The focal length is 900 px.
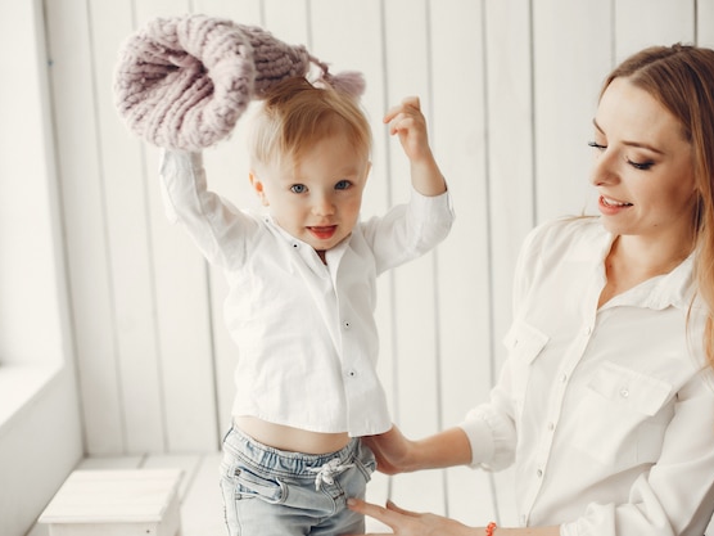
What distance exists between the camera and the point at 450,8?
2.39 meters

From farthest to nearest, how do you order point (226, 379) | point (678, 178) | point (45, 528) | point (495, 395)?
point (226, 379) → point (45, 528) → point (495, 395) → point (678, 178)

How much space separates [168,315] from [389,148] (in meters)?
0.81

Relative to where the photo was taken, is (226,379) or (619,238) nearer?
(619,238)

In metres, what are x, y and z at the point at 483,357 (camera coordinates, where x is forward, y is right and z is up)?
(2.60, 0.37, -0.26)

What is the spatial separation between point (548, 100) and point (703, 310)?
109cm

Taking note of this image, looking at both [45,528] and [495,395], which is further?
[45,528]

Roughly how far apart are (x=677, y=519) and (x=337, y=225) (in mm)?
720

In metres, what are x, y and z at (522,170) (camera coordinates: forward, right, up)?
(2.47, 0.46, 0.27)

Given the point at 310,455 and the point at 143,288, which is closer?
the point at 310,455

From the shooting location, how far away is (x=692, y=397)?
4.76ft

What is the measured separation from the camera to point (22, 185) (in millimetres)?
2403

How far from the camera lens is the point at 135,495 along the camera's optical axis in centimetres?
190

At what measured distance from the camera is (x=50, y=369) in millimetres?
2496

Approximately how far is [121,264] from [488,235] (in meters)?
1.06

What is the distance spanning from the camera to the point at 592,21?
7.75 ft

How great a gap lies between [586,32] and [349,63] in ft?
2.08

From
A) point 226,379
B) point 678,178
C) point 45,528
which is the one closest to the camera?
point 678,178

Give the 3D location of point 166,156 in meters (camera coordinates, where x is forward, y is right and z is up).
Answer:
(1.33, -0.28, 0.17)

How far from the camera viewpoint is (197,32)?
1237 millimetres

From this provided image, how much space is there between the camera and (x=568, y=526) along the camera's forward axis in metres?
1.49

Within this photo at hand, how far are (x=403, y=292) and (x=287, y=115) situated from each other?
1268mm

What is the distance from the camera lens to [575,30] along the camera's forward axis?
2.37m
